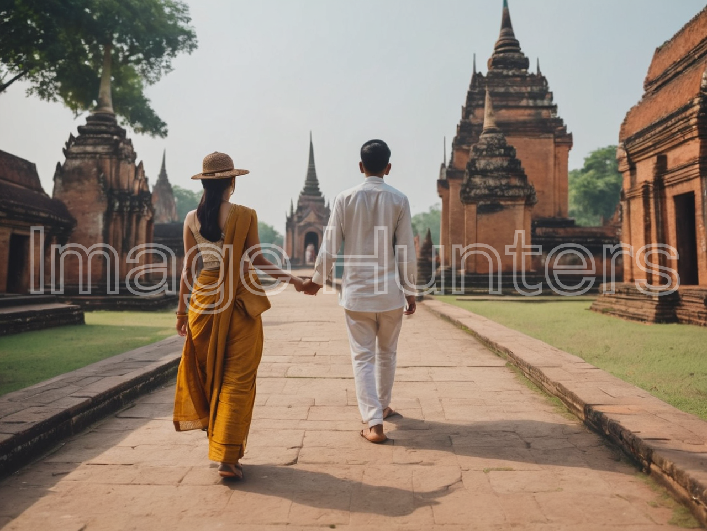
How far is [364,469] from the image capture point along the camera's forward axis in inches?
97.3

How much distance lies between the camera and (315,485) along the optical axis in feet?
7.57

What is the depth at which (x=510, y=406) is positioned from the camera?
3.54 m

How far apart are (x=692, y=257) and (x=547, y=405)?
609cm

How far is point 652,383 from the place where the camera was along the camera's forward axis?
3900mm

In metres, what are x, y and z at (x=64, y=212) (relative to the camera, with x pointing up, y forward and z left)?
(1.13, 11.46, 6.13)

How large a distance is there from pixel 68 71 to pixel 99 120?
4.08m

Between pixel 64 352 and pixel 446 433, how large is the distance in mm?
4466

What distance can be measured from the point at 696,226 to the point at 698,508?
6.89 m

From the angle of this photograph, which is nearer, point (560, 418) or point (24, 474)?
point (24, 474)

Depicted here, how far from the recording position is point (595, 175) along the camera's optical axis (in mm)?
47844

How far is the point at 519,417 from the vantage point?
130 inches

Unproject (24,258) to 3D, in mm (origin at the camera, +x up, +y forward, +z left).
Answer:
(132, 9594, 5840)

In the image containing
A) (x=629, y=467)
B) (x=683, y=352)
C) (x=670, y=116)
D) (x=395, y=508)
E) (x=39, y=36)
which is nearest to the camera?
(x=395, y=508)

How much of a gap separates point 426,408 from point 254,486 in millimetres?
1519

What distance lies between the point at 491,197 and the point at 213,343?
13.8 meters

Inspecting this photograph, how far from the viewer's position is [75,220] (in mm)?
11914

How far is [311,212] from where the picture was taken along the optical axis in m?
46.6

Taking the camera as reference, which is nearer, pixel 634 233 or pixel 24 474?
pixel 24 474

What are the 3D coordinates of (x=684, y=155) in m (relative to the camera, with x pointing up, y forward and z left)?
(1.56, 7.68, -4.70)

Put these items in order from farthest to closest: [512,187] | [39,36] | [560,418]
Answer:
[512,187]
[39,36]
[560,418]

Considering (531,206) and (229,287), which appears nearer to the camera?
(229,287)

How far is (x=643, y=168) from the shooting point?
8.64 meters
